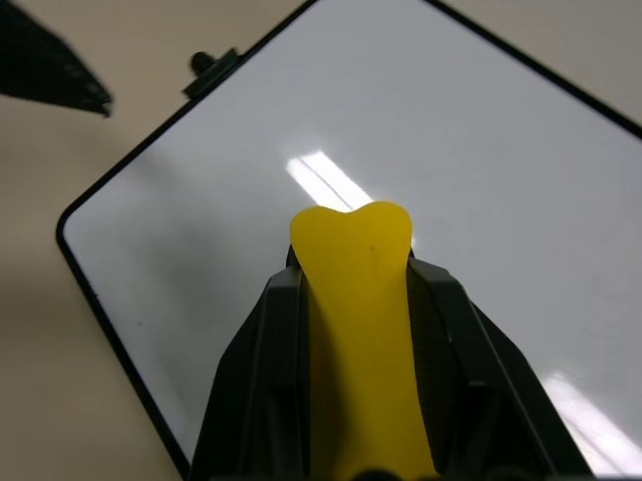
Prompt: Estimate how far from the lens the spot at 355,246 is. Roughly is fine.
Response: Somewhere near 98 mm.

Prompt: Which is further into the scene, the spot at 141,133 or the spot at 378,153?
Response: I think the spot at 141,133.

Prompt: What's the distance from my viewpoint to the spot at 54,214? Roughly is fine.
Response: About 185 mm from the camera.

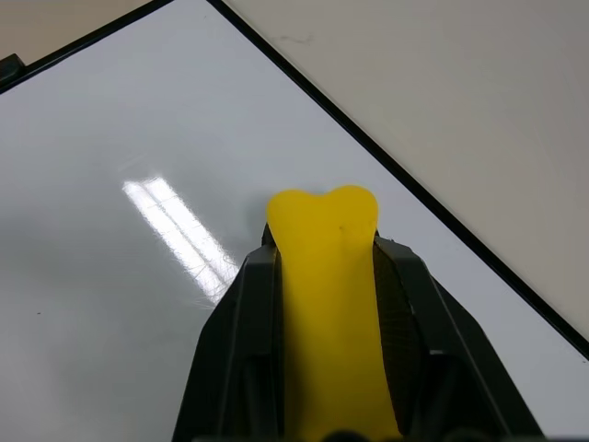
Prompt: Estimate how far from the lens the spot at 107,302 is. Roughly is fine.
Response: Somewhere near 110 mm.

Prompt: What's the distance from my viewpoint to the spot at 352,123? Roughly is fine.
Response: About 131 mm from the camera.

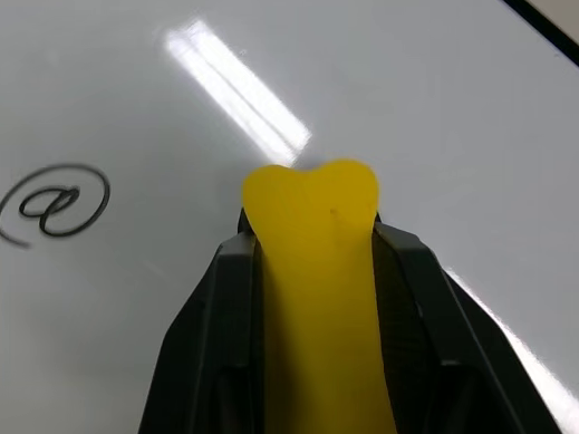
Prompt: Estimate how far from the lens the spot at 60,143 is. Roughly is fine.
Response: Somewhere near 127 mm.

Prompt: What's the distance from my viewpoint to the spot at 254,162? Roughly is fine.
Response: About 126 mm from the camera.

